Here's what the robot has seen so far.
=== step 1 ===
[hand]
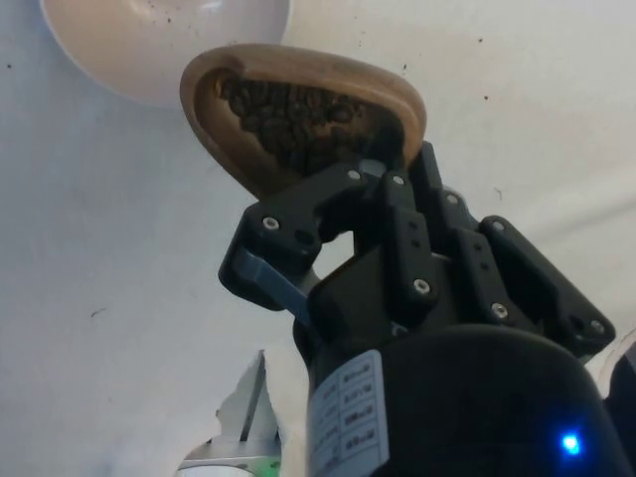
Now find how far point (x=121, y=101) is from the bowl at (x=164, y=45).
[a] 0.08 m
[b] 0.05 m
b

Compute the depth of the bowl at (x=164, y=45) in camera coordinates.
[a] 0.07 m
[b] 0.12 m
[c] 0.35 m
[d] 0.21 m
c

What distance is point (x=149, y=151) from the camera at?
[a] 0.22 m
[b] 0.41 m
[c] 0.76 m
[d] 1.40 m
b

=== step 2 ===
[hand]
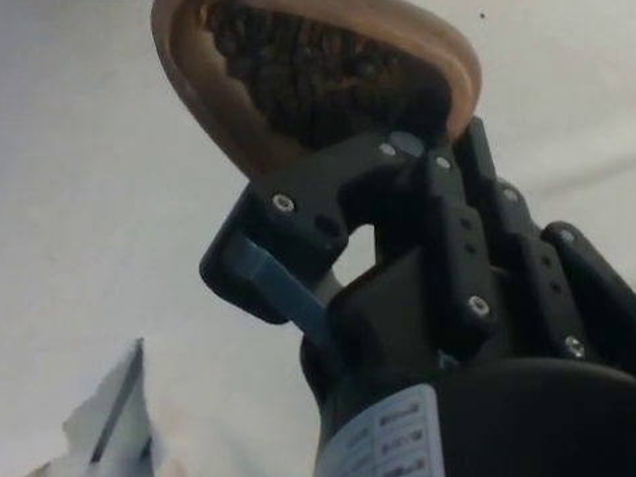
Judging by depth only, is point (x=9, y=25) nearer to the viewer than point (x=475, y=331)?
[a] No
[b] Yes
a

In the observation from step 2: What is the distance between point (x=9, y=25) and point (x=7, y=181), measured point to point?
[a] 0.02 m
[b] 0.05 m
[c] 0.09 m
c

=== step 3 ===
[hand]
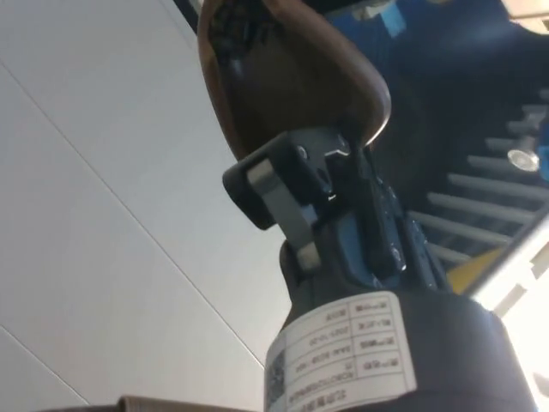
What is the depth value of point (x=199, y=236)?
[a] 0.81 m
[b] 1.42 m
b

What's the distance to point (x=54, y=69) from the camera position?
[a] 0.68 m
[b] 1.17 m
b

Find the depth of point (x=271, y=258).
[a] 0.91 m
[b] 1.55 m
b

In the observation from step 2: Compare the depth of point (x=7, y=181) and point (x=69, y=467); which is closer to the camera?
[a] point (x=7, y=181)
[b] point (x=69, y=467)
a

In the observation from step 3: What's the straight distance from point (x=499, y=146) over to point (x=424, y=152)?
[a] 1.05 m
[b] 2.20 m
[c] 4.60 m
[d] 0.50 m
d

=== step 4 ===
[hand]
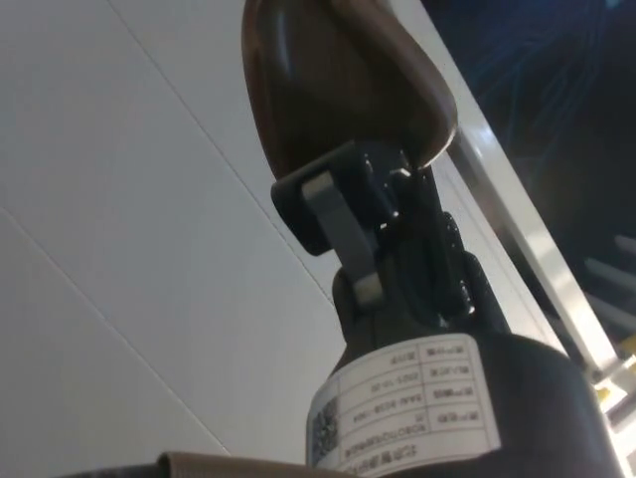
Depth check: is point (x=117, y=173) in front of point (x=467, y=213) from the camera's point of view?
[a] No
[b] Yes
b

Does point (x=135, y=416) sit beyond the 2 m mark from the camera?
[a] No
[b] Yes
a

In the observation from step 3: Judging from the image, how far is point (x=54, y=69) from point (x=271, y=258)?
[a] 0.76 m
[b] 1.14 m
a

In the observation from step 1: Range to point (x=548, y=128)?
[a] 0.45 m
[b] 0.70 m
a

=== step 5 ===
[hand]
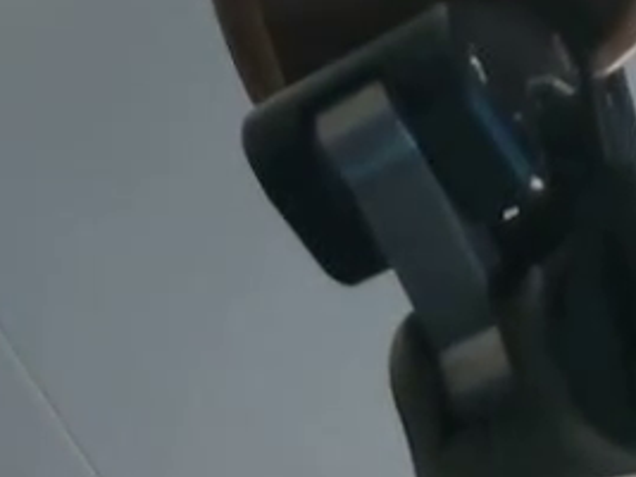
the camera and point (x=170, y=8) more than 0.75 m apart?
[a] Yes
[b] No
a

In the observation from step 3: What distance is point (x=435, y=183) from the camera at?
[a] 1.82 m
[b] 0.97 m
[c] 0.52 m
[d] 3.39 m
d

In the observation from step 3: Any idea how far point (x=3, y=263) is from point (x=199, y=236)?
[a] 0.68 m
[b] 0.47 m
b

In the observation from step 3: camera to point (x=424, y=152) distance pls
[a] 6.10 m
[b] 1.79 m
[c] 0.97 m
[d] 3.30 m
d

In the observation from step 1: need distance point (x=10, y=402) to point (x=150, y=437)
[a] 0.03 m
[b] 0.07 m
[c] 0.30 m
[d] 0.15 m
d

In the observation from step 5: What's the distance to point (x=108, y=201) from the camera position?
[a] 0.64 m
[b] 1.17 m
b

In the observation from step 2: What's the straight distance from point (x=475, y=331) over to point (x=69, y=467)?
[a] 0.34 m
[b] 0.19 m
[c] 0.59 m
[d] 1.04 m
c

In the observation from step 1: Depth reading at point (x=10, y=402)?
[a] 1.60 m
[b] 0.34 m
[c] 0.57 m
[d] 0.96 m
c

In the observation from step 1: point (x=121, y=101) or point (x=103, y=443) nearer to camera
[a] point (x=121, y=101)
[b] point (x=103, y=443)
a

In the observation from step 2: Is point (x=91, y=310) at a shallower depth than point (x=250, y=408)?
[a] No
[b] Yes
b

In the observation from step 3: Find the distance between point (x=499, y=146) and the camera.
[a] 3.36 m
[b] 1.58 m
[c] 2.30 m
a

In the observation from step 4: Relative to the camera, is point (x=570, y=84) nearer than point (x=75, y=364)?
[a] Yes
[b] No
b

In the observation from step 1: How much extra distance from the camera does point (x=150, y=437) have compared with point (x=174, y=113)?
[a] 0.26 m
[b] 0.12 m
a

